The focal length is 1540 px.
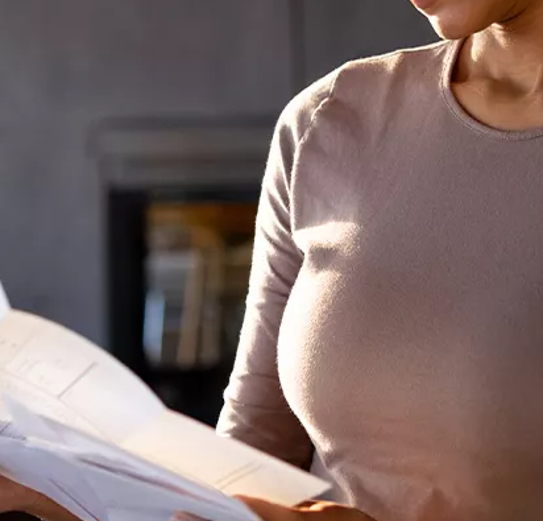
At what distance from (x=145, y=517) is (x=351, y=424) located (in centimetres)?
19

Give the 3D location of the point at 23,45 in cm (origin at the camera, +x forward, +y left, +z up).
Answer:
(437, 70, 61)

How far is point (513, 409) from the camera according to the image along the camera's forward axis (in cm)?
104

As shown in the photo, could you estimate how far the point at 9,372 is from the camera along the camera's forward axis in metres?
1.02

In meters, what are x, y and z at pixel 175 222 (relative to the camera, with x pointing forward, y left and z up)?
(4.48, 0.28, 0.11)

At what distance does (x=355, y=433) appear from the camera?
1109 millimetres

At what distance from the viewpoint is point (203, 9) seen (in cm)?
434

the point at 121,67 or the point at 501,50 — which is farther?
the point at 121,67

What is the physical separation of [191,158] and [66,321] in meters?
0.58

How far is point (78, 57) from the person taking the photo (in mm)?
4363

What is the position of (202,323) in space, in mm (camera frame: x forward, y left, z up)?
(4488, 199, -182)

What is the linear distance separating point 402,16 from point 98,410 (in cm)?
342

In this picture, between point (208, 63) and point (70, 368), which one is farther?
point (208, 63)

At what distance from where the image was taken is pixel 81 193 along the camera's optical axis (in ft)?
14.4

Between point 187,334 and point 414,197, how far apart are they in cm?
338

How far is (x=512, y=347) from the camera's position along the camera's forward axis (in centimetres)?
105

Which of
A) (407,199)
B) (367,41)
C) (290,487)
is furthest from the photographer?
(367,41)

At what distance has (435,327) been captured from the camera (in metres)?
1.08

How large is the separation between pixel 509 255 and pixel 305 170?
21 cm

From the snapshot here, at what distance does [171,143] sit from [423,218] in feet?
10.7

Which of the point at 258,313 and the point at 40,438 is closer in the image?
the point at 40,438

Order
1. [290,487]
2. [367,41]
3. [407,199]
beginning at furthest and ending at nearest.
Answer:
[367,41]
[407,199]
[290,487]

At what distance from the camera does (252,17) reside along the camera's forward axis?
4.33 m
